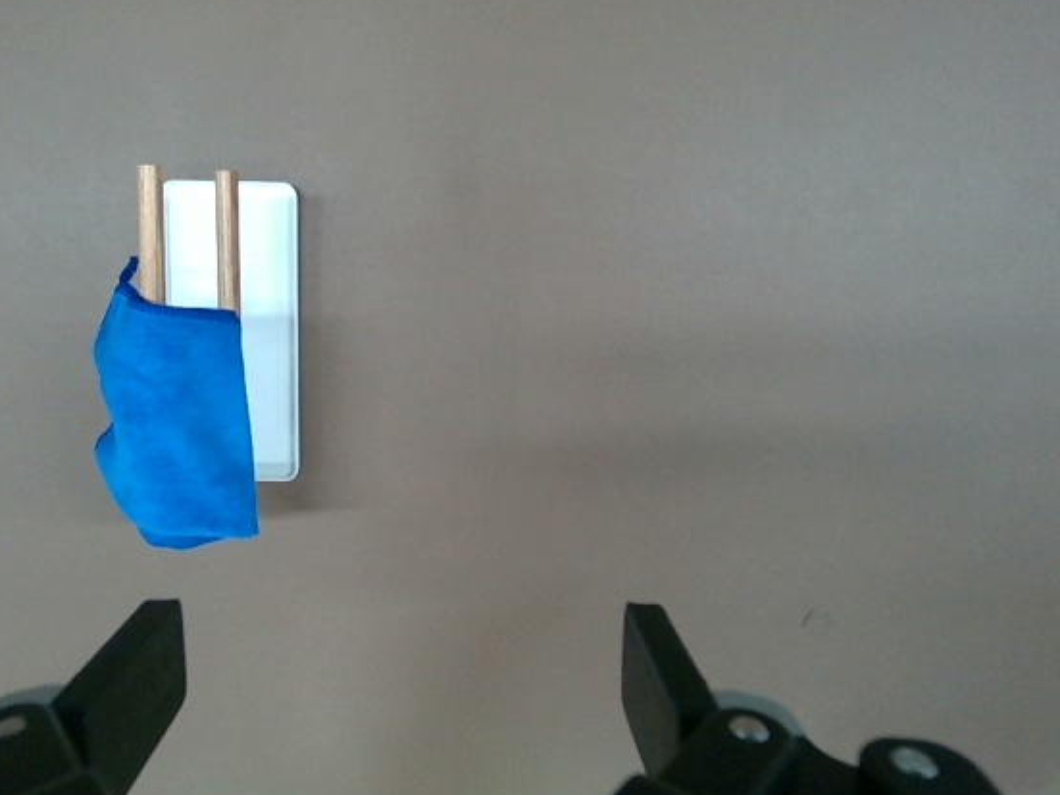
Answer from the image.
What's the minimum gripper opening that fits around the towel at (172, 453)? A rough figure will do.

approx. 0.08 m

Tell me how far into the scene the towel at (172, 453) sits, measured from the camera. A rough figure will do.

approx. 0.47 m

